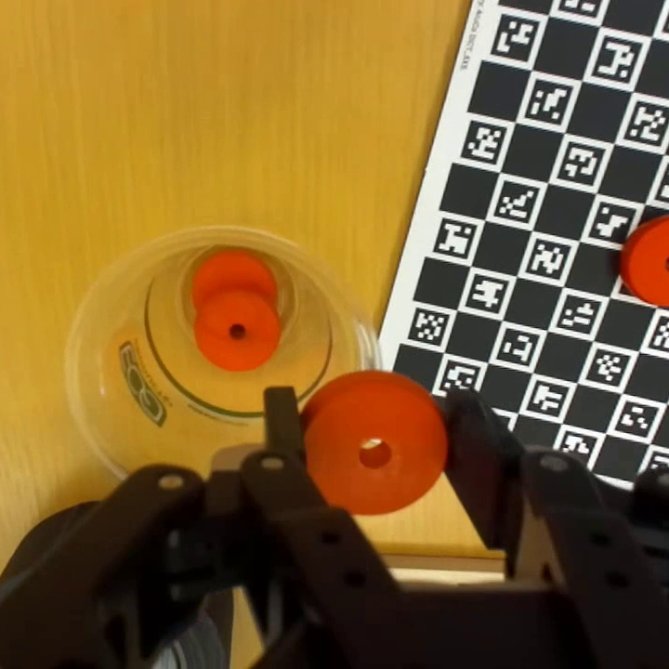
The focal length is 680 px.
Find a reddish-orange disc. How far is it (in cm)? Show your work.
Position in the image: (236, 323)
Endpoints: (194, 330), (280, 330)
Apparent size = 280 - 194 = 86 px
True size ≈ 3.6 cm
Depth = focal length * true size / apparent size = 680 * 3.6 / 86 = 28.5 cm
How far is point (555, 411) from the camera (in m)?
0.306
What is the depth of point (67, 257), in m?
0.304
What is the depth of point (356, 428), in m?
0.161
